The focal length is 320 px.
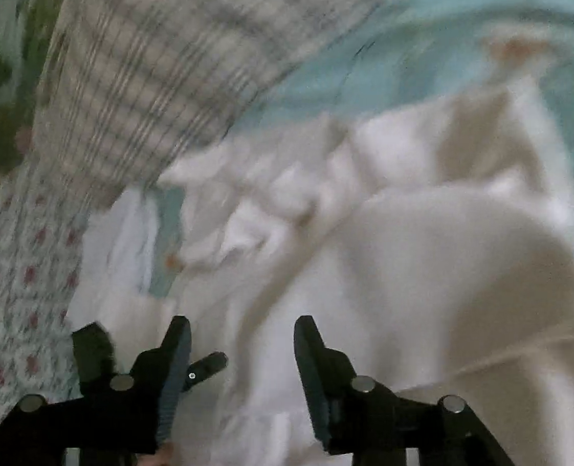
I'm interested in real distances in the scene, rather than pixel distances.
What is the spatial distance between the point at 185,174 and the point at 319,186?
0.878 feet

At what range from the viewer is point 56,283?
62.8 cm

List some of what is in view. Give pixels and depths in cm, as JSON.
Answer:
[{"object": "plaid pillow", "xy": [194, 35], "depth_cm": 36.9}, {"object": "white garment", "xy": [423, 275], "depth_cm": 19.7}]

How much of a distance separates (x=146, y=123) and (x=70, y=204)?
43.1 cm

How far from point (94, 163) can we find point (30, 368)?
489mm

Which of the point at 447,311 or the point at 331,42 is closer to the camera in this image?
the point at 447,311

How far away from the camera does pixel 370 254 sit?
0.23 meters

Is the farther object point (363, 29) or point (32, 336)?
point (32, 336)

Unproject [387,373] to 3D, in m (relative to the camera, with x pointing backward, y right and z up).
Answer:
(-0.182, 0.068, -0.089)

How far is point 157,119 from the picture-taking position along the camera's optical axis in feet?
1.63

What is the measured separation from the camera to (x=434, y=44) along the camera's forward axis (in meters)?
0.26

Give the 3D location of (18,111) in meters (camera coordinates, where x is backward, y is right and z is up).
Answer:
(-0.711, -0.886, 0.432)

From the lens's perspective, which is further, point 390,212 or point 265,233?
point 265,233

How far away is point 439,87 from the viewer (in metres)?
0.26

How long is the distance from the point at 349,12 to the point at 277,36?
107 mm

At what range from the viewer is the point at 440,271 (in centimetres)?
18.9

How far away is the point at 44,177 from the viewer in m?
0.67

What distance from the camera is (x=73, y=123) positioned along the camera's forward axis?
50.3cm
